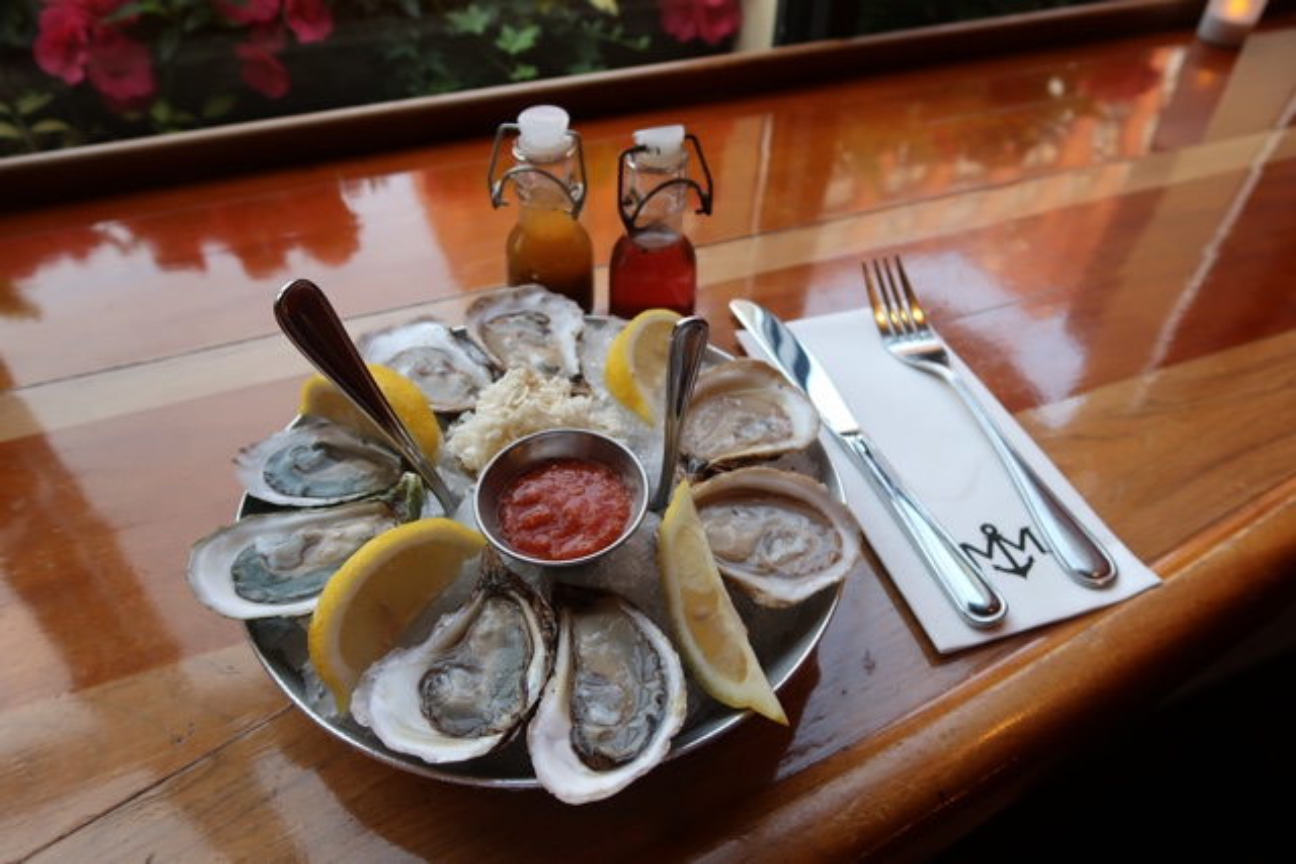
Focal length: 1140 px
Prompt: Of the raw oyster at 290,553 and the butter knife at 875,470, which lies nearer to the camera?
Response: the raw oyster

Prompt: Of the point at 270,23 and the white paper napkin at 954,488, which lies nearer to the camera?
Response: the white paper napkin at 954,488

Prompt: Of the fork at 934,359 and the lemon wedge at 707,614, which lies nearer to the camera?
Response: the lemon wedge

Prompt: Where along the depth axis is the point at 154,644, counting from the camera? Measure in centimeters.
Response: 46.5 cm

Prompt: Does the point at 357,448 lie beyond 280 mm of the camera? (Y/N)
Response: Y

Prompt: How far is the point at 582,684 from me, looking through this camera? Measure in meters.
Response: 0.415 m

